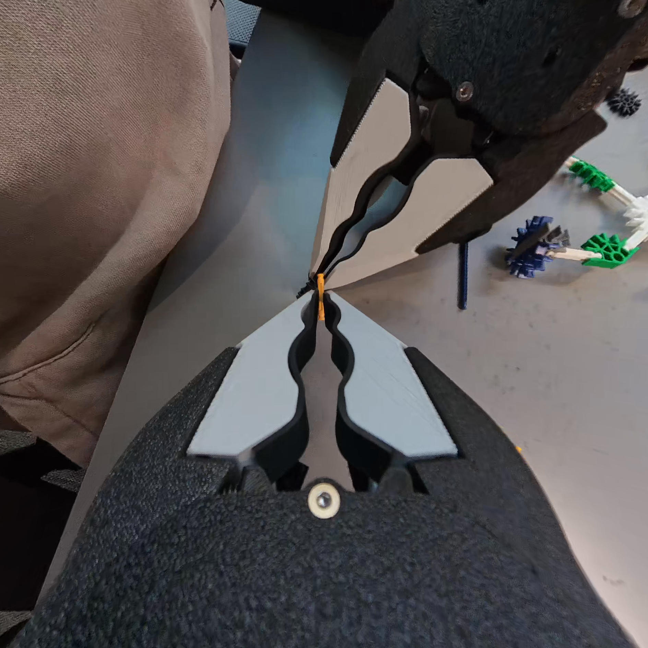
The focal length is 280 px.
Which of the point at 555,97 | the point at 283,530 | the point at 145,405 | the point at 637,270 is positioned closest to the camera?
the point at 283,530

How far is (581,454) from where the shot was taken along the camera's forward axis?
0.563 ft

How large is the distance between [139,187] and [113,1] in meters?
0.069

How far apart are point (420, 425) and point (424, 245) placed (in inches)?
3.57

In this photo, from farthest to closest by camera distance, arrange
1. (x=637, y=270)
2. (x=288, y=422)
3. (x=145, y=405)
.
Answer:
1. (x=637, y=270)
2. (x=145, y=405)
3. (x=288, y=422)

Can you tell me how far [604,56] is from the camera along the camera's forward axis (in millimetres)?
86

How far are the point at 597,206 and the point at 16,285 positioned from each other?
0.368 m

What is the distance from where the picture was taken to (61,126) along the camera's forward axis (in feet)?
0.378

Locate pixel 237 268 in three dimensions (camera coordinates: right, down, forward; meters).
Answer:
(-0.060, -0.038, 0.190)

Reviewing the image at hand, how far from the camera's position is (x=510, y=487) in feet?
0.191

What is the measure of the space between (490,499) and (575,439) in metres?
0.174

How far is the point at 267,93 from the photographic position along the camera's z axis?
21.6 centimetres

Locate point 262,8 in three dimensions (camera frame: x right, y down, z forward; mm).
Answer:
(-51, -262, 230)

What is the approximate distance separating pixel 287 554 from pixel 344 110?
0.159 meters

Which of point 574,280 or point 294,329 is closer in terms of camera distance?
point 294,329

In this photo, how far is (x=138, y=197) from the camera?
0.142 metres

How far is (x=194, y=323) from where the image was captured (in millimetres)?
183

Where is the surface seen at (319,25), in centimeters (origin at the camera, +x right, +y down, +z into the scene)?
(-0.4, -24.6, 22.8)

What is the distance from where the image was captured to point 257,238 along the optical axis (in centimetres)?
19.4

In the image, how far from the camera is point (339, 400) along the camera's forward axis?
77mm

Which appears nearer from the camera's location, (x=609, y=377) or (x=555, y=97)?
(x=555, y=97)

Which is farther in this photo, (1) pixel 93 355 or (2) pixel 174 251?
(2) pixel 174 251

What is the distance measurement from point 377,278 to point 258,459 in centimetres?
15.0
